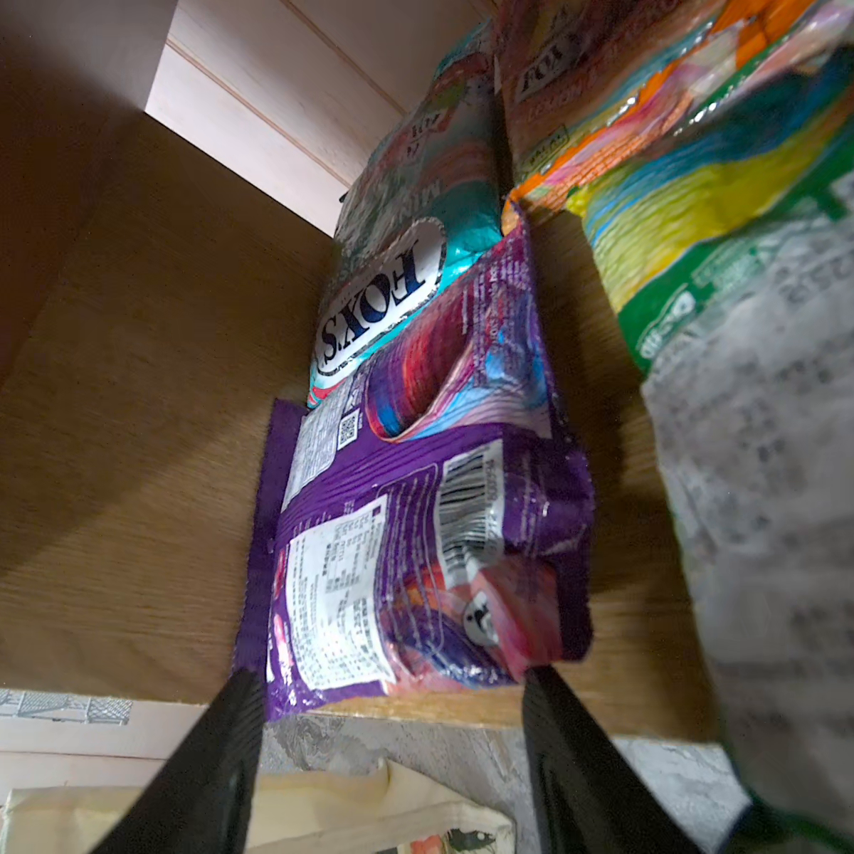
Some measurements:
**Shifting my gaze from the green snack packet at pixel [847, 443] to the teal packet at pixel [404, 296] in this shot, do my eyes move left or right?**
left

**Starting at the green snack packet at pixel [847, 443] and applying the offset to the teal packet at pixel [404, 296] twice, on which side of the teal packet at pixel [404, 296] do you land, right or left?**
left

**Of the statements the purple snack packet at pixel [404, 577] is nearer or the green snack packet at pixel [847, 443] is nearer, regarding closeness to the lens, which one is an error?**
the purple snack packet is nearer

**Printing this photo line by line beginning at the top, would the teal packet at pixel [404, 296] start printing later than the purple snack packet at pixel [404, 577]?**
no

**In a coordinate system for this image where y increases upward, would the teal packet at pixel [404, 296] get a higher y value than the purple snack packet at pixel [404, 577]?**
yes

